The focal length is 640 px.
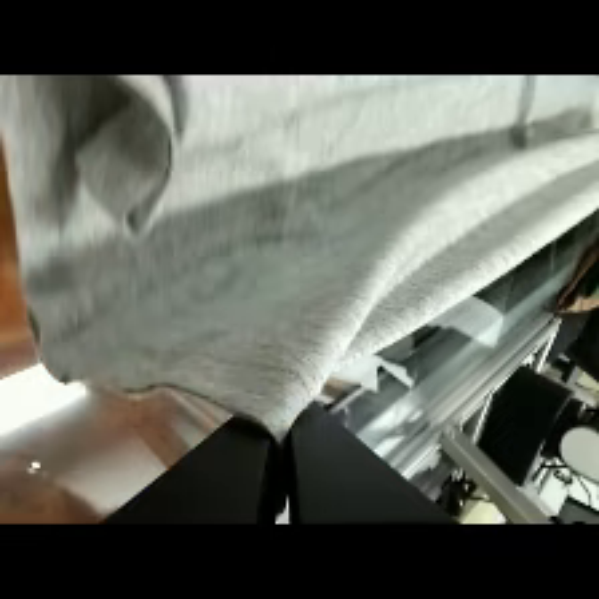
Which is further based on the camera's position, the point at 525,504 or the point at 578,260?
the point at 578,260

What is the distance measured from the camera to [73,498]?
0.326 metres

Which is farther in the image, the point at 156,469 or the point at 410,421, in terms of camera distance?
the point at 410,421

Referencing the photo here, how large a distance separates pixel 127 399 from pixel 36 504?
6.4 cm

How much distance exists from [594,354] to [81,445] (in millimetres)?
1633

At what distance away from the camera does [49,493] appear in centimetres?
31.1

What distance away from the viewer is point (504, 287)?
0.712 metres

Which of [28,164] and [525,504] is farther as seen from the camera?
[525,504]

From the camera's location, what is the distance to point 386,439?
626mm

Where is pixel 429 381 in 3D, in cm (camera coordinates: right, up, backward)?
(15.2, -7.2, -65.1)

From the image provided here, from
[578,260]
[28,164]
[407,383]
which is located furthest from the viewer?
[578,260]

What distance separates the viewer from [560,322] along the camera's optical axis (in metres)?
1.015

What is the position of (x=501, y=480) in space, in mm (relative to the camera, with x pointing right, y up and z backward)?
(226, -174, -654)

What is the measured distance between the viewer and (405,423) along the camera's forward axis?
0.645 m

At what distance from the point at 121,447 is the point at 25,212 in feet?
0.492

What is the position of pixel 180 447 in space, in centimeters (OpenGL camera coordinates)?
(-5.8, -8.1, -37.8)

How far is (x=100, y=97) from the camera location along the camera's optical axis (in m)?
0.235

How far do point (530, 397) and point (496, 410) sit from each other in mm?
47

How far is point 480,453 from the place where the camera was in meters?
0.684

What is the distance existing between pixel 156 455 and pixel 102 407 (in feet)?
0.212

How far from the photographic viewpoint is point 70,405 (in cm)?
29.4

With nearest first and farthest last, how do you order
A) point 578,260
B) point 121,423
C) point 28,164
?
point 28,164 < point 121,423 < point 578,260

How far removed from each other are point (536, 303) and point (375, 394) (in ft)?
1.262
